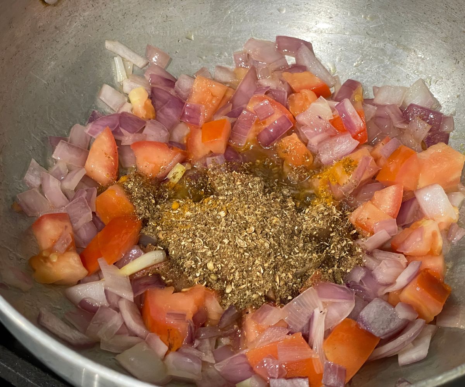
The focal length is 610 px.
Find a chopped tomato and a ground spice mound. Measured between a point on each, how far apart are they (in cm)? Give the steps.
Chopped tomato: at (169, 310), depth: about 20.6 cm
Ground spice mound: at (247, 237), depth: about 21.6 cm
Gap in the image plane: about 3.6 cm
Depth gap = 21.6 - 20.6 = 1.0 cm
Distance = sqrt(gap in the image plane^2 + depth gap^2) = sqrt(3.6^2 + 1.0^2) = 3.7 cm
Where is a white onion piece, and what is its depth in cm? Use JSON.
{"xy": [399, 340], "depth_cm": 20.2}
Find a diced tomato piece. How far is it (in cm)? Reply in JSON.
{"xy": [288, 365], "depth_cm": 19.6}
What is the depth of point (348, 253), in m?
0.224
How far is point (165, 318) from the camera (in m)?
0.204
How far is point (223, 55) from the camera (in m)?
0.277
